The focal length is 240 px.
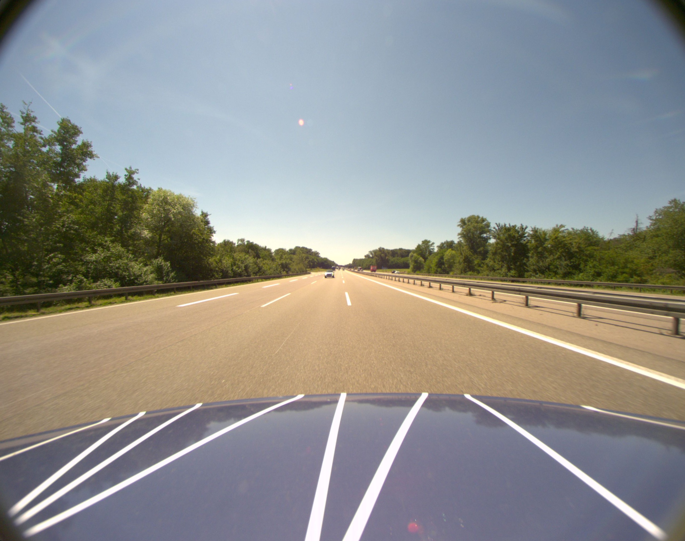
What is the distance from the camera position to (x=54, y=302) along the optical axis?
1005 cm

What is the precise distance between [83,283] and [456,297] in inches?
797

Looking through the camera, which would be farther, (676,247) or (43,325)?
(676,247)

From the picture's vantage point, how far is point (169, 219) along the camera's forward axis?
68.9ft

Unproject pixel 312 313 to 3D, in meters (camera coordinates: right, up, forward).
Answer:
(-1.22, -1.55, 9.34)

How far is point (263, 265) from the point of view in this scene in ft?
140

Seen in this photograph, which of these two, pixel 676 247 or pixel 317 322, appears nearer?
pixel 317 322

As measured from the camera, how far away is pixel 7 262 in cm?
1463

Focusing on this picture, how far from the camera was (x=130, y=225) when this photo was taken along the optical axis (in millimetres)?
22826

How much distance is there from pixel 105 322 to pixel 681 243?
214 ft

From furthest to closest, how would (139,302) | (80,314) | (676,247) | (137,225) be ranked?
(676,247), (137,225), (139,302), (80,314)

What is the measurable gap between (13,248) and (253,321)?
1595cm

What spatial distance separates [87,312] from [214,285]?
15799 mm

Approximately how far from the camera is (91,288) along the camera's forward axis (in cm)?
1356

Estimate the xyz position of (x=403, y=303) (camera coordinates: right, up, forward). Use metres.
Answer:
(2.78, -1.43, 11.18)

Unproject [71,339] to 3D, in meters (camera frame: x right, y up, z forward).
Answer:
(-7.01, -1.70, 6.19)

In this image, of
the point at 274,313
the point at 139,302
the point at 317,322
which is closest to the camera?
the point at 317,322

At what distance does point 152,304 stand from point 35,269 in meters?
5.46

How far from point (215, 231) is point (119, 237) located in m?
13.7

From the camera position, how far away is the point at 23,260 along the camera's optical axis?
14203 mm

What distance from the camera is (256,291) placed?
1939 centimetres

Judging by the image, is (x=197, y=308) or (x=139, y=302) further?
(x=139, y=302)

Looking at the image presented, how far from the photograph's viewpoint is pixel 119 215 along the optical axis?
2079 centimetres
